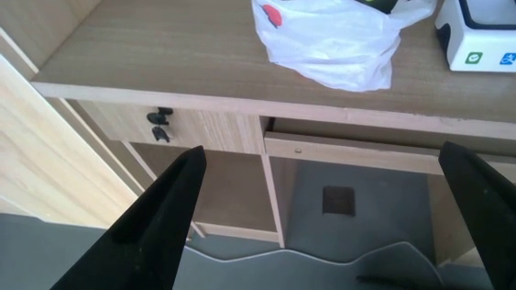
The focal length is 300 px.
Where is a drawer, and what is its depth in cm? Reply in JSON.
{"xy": [226, 132], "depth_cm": 48.9}
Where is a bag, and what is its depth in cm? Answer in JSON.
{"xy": [328, 37], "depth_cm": 33.1}
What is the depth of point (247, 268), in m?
0.97
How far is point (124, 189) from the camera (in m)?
0.72
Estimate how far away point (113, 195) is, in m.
0.76
